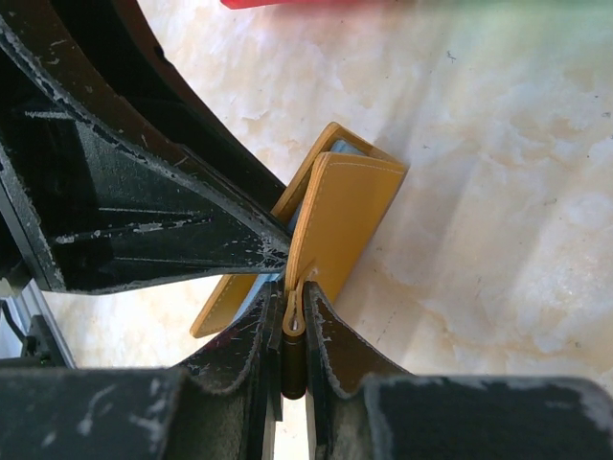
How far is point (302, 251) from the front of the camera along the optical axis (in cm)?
13.8

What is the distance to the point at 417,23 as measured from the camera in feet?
0.639

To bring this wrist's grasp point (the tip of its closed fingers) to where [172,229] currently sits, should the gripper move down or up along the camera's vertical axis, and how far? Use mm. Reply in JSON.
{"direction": "up", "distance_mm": 22}

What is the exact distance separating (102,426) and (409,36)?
0.207m

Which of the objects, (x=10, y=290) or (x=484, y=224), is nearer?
(x=10, y=290)

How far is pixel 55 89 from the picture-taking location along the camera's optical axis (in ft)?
0.322

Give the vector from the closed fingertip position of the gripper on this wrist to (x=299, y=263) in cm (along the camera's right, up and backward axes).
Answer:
(0.3, 1.1, 1.3)

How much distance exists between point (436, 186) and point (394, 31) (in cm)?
8.3

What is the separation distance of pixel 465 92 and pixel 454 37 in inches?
1.05

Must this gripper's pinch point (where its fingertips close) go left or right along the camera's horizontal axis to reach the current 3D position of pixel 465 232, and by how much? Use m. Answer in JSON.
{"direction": "right", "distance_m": 0.070}

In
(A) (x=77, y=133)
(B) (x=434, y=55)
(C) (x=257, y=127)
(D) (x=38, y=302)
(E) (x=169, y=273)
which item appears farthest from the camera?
(D) (x=38, y=302)

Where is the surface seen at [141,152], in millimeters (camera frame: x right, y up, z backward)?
(-46, 21, -114)

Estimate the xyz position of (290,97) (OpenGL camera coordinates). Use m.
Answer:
(-0.010, 0.080, -0.249)

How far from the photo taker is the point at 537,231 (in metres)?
0.151

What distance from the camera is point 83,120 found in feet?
0.343

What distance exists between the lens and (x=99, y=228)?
13.1cm

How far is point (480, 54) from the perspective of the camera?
17.2 cm

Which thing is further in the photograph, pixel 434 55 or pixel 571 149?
pixel 434 55

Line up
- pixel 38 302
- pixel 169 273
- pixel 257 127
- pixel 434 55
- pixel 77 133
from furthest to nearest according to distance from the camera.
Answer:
pixel 38 302 → pixel 257 127 → pixel 434 55 → pixel 169 273 → pixel 77 133

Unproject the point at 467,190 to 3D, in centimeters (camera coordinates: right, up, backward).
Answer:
(6.6, 1.6, -17.0)

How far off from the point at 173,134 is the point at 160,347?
22.9cm

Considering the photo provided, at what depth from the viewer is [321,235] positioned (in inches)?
5.97

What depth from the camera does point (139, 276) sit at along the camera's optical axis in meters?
0.144

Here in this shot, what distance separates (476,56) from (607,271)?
9.9 centimetres

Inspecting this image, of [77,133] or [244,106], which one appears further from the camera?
[244,106]

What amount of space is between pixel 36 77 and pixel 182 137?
54 millimetres

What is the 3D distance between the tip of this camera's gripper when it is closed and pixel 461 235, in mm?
74
